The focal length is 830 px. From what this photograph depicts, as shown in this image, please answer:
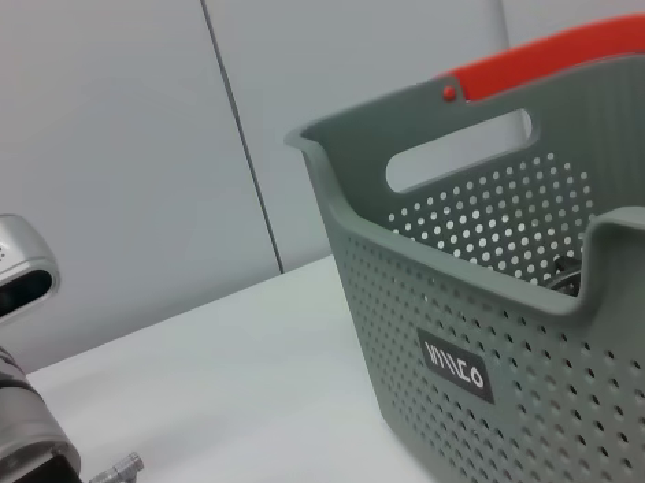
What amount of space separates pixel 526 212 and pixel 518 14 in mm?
369

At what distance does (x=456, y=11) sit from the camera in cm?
87.0

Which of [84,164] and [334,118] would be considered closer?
[334,118]

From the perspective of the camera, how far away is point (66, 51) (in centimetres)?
76.6

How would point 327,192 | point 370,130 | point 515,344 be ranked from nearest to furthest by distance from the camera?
point 515,344 < point 327,192 < point 370,130

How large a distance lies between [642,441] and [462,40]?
67.2cm

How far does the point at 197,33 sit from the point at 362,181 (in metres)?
0.347

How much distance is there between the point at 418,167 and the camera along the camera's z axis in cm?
90.9

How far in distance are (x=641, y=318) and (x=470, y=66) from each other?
333 mm

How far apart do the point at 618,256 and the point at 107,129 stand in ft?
2.095

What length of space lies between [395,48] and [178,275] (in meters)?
0.325

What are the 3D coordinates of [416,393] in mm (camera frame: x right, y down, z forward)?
(49, 79, 433)

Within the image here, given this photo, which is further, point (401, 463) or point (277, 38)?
point (277, 38)

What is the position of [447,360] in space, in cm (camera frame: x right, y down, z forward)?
(5.6, 5.4, 37.6)

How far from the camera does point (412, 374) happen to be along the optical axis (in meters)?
0.429

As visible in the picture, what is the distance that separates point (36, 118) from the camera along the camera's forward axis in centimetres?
77.5

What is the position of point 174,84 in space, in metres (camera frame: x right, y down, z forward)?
(-0.144, -0.153, 0.803)

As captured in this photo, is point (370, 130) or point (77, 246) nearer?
point (370, 130)

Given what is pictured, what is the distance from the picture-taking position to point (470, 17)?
2.877 feet

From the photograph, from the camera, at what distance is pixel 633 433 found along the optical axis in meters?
0.272

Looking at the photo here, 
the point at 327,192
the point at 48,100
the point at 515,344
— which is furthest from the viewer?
the point at 48,100

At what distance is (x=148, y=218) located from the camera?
0.832 metres

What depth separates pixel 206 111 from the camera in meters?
0.819
